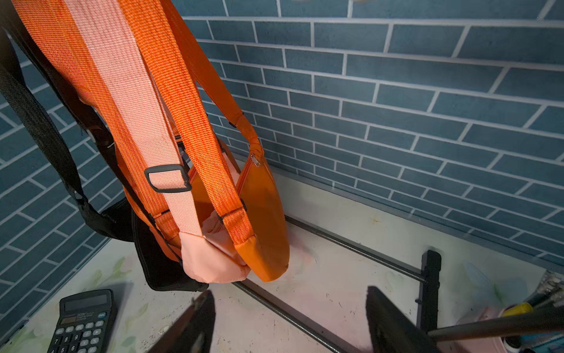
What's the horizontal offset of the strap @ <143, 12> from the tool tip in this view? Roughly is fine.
left 10 centimeters

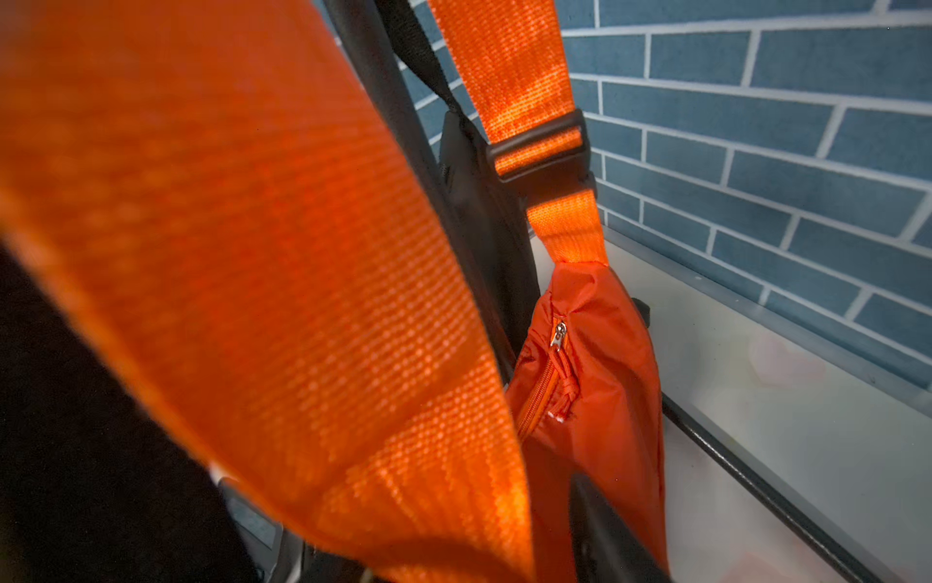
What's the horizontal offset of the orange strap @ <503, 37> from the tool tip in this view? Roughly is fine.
right 1 centimeter

